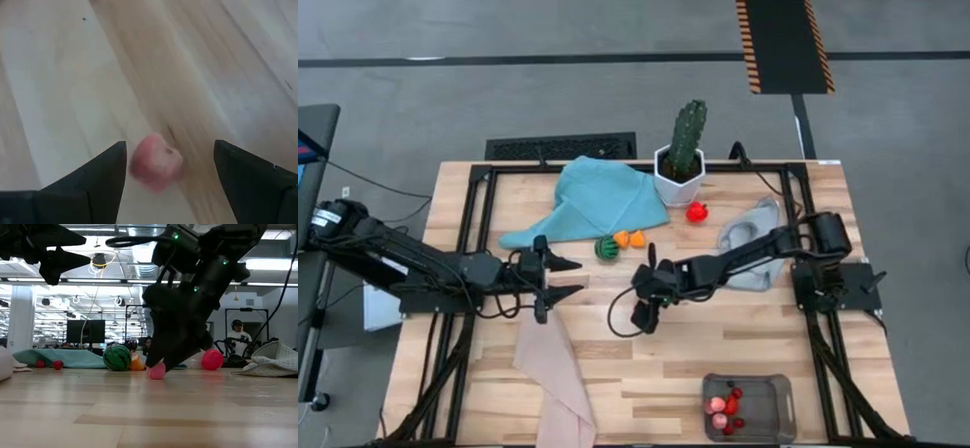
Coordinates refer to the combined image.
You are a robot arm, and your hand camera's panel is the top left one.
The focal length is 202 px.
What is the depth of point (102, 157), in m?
0.083
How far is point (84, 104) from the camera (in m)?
0.140
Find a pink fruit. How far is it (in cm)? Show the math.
Location: (155, 163)
Edges: (140, 181), (171, 147)
Apparent size = √((171 − 140)² + (181 − 147)²) = 46 px
Physical size ≈ 2.5 cm
Depth = focal length × physical size ÷ apparent size = 202 × 2.5 ÷ 46 = 11.0 cm
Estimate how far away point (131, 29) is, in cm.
14.0
